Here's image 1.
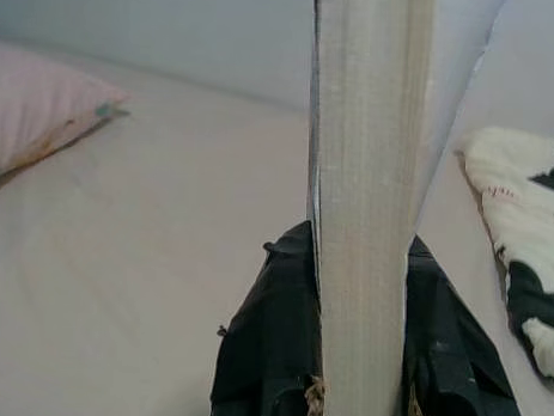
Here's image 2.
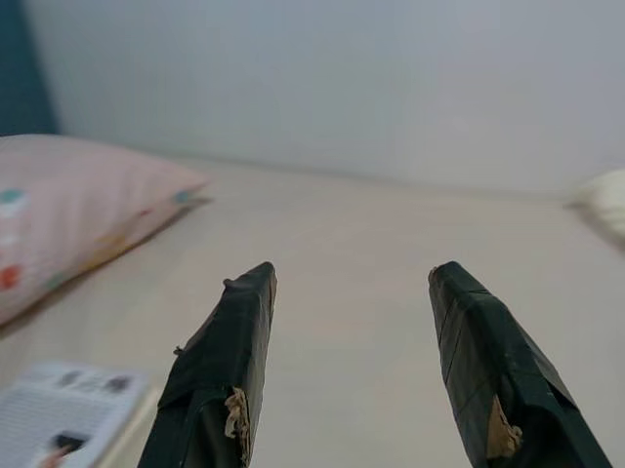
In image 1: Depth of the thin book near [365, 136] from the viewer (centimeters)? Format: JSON {"estimate_cm": 7.5}
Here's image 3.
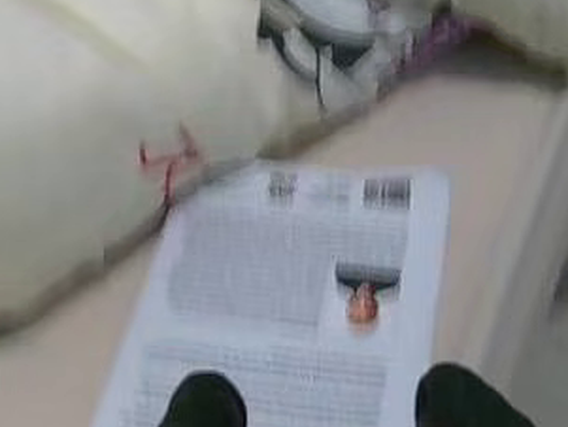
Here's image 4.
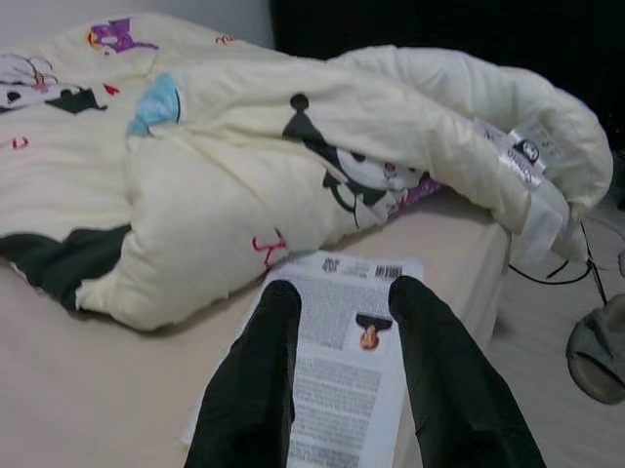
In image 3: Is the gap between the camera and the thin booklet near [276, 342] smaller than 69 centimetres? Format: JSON {"estimate": true}
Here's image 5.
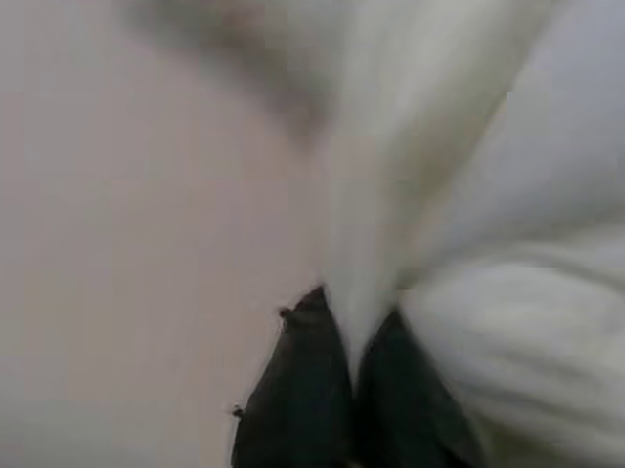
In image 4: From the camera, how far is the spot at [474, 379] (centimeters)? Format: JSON {"estimate_cm": 6.8}
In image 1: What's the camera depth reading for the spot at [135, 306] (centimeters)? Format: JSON {"estimate_cm": 57.8}
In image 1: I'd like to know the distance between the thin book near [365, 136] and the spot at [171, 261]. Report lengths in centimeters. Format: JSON {"estimate_cm": 59.5}
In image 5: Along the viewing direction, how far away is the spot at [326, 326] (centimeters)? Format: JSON {"estimate_cm": 7.8}
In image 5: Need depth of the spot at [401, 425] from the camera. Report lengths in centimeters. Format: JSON {"estimate_cm": 7.0}
